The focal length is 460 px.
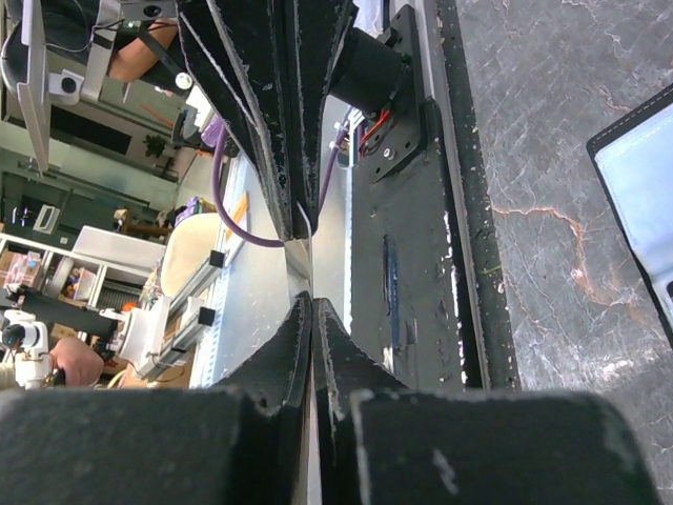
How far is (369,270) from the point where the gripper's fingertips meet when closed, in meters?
0.24

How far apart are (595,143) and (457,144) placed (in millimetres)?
124

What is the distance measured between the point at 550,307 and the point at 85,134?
4.96 metres

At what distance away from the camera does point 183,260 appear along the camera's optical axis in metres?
1.32

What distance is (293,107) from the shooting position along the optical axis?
12.9 cm

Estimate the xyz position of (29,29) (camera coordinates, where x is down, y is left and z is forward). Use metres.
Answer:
(-0.287, 0.395, 0.564)

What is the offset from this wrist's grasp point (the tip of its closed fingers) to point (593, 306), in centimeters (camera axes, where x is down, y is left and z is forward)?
(0.8, -13.0, 7.1)

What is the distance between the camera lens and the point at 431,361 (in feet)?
0.98

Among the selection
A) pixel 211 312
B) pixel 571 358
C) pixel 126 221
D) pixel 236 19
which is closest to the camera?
pixel 236 19

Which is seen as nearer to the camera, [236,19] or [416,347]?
[236,19]

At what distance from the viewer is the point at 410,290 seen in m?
0.34

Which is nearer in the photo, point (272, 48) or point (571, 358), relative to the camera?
point (272, 48)

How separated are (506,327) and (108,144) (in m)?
4.92

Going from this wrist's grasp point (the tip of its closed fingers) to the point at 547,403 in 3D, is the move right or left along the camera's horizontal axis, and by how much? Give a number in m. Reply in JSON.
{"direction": "right", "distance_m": 0.023}

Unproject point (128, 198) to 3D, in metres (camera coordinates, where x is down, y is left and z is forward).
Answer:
(-0.560, 2.149, 4.594)

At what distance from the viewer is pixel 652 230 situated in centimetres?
19.8

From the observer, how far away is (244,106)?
141 millimetres

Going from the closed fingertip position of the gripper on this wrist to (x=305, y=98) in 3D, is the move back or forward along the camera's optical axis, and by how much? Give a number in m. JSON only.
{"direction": "back", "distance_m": 0.021}

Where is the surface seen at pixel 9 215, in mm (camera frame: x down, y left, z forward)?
(-337, 2950, 3944)

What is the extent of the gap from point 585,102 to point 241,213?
598 mm

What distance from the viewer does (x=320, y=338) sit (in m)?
0.10

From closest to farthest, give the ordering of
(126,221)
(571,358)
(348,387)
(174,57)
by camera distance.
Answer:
(348,387), (571,358), (174,57), (126,221)

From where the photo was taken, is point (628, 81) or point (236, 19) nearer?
point (236, 19)

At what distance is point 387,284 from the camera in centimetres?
36.0

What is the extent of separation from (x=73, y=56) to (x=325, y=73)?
0.80 meters

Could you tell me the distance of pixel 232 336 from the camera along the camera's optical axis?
2.071 ft

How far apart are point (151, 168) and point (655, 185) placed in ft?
16.35
